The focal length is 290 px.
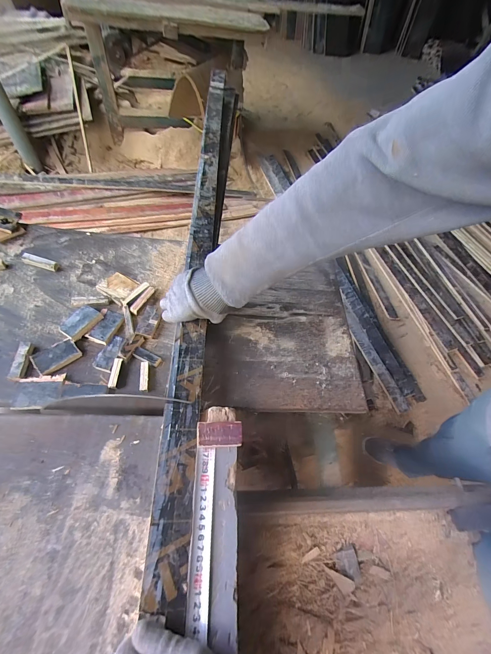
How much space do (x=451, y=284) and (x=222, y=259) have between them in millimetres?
1875

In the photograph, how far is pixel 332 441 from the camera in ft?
3.805

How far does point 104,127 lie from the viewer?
1661 millimetres

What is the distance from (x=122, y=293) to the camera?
0.548 m

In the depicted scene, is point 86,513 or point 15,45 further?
point 15,45

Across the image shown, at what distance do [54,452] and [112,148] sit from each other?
190.9 cm

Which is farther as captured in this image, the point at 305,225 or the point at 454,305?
the point at 454,305

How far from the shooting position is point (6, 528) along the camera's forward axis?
35.8 cm

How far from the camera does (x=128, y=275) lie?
0.590 m

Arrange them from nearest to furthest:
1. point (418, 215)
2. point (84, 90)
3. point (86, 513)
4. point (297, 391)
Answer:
point (418, 215)
point (86, 513)
point (297, 391)
point (84, 90)

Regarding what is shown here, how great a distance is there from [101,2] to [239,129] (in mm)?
1088

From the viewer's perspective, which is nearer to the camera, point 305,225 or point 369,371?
point 305,225

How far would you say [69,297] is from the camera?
1.750 ft

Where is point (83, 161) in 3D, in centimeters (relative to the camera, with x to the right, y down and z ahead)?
(-95.3, -97.9, 168.2)

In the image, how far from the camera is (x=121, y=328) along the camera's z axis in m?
0.521

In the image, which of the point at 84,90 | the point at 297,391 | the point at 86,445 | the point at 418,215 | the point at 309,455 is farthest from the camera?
the point at 84,90

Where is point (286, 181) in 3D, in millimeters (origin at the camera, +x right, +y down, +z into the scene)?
(303, -1079, 2119)

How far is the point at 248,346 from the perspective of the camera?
547 millimetres

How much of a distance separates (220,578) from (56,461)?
269mm

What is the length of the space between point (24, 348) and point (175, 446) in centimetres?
30.0

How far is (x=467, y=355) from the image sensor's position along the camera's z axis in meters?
1.512

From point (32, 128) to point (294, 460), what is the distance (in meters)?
2.009

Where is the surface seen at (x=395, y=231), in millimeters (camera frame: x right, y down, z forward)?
(170, -108, 325)
